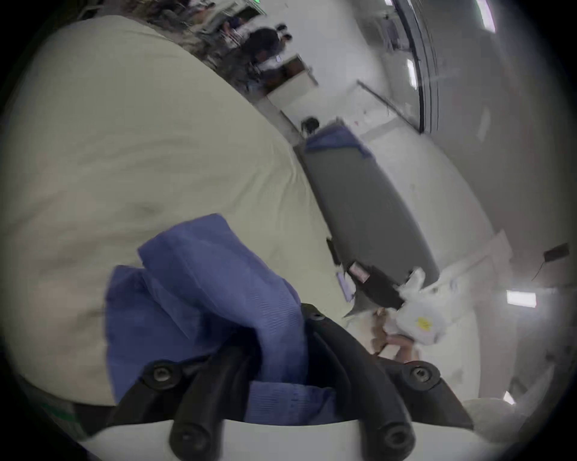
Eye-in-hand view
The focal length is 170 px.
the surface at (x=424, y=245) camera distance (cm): 71.6
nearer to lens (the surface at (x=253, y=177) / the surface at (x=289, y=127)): surface at (x=253, y=177)
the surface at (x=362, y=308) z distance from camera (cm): 81.3
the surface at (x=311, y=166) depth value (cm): 124.6
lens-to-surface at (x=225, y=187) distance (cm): 42.1
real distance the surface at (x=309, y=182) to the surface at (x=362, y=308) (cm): 90.6
